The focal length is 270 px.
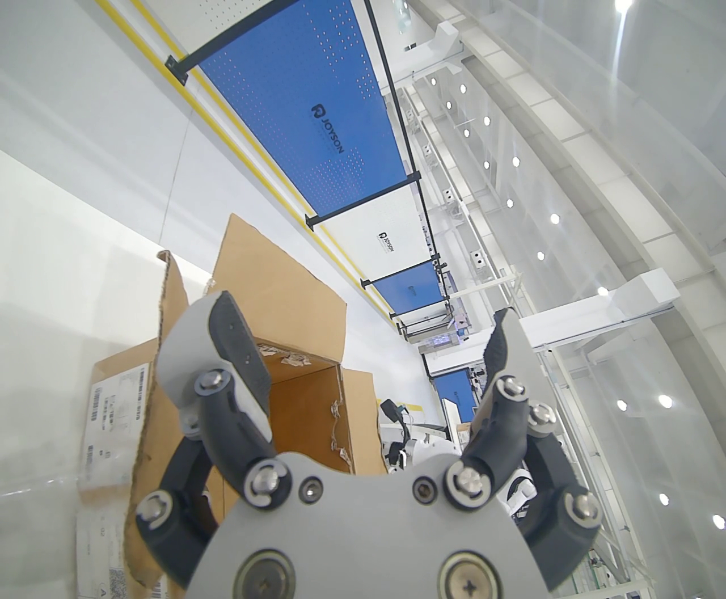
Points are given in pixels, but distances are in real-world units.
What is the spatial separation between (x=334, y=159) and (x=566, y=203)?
6052 millimetres

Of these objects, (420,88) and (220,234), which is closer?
(220,234)

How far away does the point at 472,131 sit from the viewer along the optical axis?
25.182 feet

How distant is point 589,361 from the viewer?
648.5 centimetres

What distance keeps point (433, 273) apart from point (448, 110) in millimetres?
6680

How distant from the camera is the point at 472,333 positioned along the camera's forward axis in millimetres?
7118

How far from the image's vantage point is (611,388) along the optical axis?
596.7 centimetres

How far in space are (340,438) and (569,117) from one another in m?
8.057

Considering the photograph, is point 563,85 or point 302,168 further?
point 563,85

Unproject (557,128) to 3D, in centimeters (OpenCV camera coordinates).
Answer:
(409.6, -373.6, 563.5)

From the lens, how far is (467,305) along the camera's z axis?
7.317 meters

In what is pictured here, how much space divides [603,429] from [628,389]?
3.687ft

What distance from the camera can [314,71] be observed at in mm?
1611

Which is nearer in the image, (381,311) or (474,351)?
(381,311)

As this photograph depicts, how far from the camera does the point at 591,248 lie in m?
5.649

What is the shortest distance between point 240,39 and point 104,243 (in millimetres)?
1814

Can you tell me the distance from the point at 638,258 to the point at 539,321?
2220 millimetres

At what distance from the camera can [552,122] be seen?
5.697 meters

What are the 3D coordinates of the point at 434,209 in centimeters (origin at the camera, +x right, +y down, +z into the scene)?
(177.5, -244.9, 736.1)

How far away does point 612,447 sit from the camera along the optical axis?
569.2cm

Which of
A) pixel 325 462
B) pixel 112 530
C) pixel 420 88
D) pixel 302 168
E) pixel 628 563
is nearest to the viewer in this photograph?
pixel 112 530

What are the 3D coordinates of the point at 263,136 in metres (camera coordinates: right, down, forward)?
(-0.769, -1.187, 1.925)

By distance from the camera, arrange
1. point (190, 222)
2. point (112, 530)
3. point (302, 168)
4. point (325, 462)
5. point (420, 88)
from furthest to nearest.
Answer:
point (420, 88)
point (302, 168)
point (190, 222)
point (325, 462)
point (112, 530)
